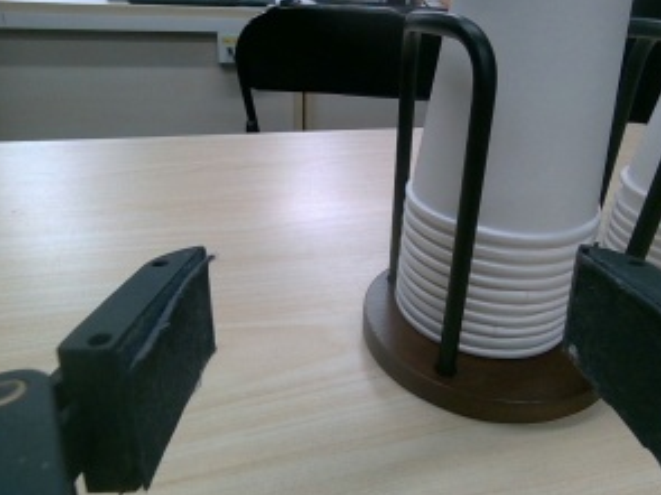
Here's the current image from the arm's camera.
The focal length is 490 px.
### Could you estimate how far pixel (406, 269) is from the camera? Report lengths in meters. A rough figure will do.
It's 0.20 m away.

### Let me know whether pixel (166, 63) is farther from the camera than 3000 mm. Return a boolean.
false

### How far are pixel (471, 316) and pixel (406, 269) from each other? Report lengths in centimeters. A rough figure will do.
Roughly 3 cm.

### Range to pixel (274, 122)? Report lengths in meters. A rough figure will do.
Roughly 1.61 m.

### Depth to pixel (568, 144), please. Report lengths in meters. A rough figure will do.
Maybe 0.15 m.

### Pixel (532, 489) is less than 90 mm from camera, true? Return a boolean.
false

